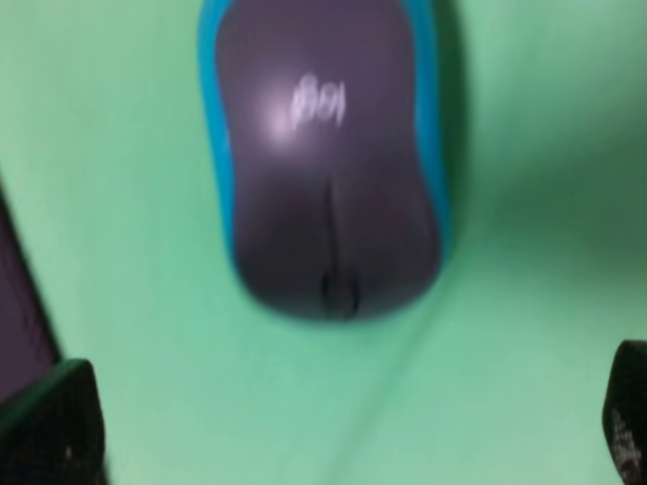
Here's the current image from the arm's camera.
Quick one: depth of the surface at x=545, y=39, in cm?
15.5 centimeters
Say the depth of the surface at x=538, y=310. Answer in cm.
18.4 centimeters
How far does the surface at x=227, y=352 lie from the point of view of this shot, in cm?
19.0 centimeters
